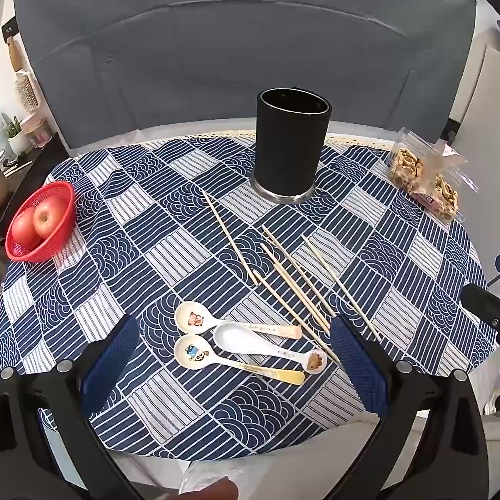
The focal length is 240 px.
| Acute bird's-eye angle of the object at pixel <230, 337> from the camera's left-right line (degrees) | 16° |
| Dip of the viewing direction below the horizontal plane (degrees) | 59° |
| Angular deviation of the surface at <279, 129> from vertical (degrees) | 0° |
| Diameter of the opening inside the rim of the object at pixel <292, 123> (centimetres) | 9.7 cm |
